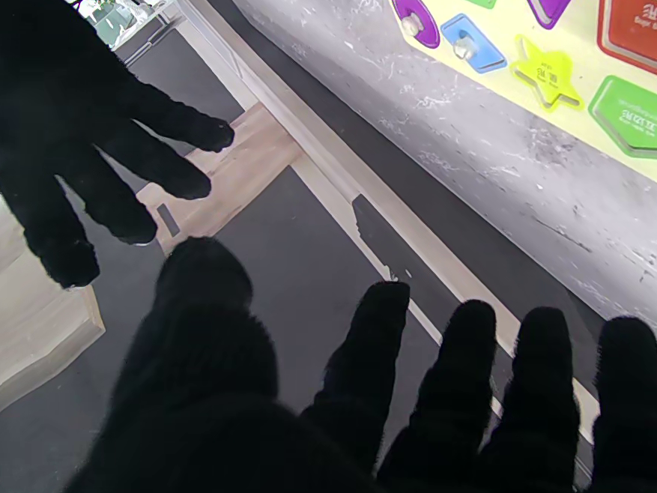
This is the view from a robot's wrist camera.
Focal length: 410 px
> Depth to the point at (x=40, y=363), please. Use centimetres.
Around 81.5 cm
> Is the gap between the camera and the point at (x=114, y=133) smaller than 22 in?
Yes
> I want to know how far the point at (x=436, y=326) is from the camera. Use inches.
Around 21.6 in
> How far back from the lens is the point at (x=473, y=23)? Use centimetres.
Around 22.6 cm
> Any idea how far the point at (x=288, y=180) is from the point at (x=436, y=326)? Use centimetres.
Around 36.7 cm
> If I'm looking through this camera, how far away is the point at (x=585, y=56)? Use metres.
Around 0.172 m
